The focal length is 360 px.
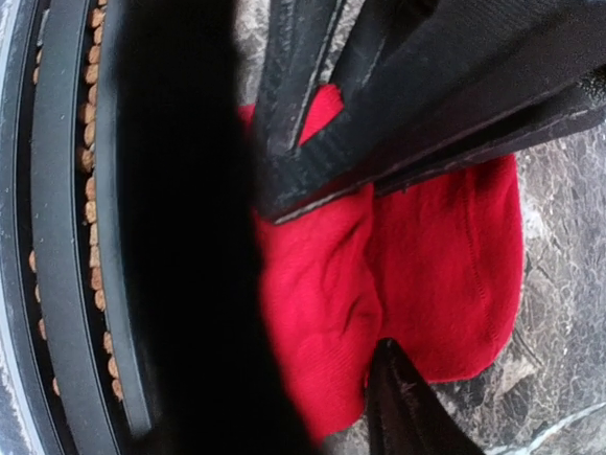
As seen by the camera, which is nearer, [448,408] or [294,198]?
[294,198]

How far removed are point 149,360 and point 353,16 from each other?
130 millimetres

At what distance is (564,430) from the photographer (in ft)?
0.34

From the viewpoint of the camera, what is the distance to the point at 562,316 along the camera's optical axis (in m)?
0.10

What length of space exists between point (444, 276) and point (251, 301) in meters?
0.06

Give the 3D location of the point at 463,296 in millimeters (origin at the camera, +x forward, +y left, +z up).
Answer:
(94, -45, -19)

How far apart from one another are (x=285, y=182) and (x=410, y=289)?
4.8 cm

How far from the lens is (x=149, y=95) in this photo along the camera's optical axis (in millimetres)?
104

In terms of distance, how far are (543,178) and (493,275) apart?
0.04 m

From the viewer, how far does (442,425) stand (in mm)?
48

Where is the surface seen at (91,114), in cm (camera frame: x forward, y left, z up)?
(10.8, 7.5, 4.0)

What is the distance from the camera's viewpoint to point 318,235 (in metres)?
0.07

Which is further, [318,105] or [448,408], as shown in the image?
[448,408]

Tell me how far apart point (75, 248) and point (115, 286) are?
0.065ft

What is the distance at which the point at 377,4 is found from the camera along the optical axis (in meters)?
0.07

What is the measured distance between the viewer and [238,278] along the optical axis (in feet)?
0.34

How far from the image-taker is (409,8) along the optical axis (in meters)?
0.07

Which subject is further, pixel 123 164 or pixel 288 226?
pixel 123 164

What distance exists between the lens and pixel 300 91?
6.8 cm

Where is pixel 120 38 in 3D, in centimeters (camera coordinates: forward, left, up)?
(10.4, 6.4, 6.7)
